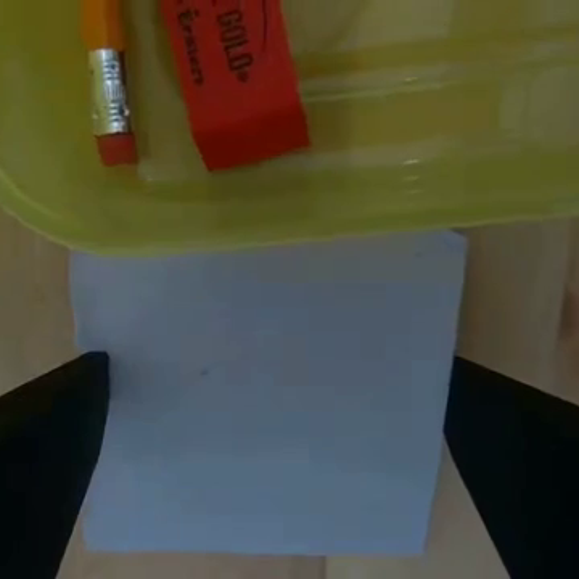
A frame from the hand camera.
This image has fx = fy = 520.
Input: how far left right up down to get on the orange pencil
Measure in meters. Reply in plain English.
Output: The lateral and vertical move bringing the gripper in line with the orange pencil is 0.032 meters left and 0.062 meters up.
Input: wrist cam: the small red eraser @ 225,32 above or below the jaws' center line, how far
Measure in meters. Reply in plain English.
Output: Looking through the wrist camera, the vertical separation between the gripper's forward line and the small red eraser @ 225,32 is 0.067 meters up.
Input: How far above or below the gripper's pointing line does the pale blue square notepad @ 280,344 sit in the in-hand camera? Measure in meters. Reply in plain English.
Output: The gripper's vertical error to the pale blue square notepad, expressed in its own frame, is 0.010 meters up.
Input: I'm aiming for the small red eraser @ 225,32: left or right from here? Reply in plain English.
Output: With the gripper as reference, the small red eraser @ 225,32 sits to the left.
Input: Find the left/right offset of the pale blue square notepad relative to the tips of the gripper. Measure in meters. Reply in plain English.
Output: I need to move sideways to line up with the pale blue square notepad, and the move is 0.001 meters left.
